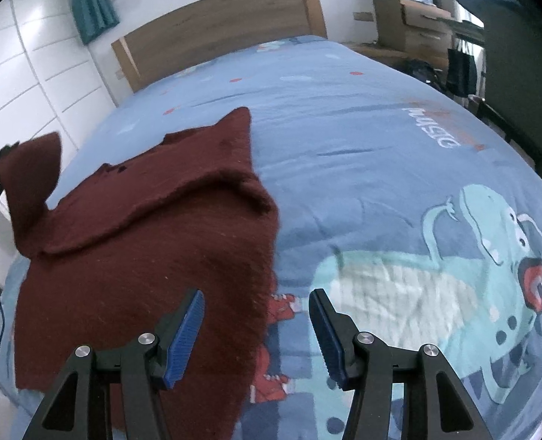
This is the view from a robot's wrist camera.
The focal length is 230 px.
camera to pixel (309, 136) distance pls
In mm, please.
324
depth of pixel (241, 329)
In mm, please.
149
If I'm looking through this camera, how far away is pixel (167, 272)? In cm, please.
19.6
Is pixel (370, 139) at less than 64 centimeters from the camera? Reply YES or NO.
YES
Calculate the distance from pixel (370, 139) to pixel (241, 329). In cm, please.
28.8
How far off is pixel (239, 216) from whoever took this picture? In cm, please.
22.3
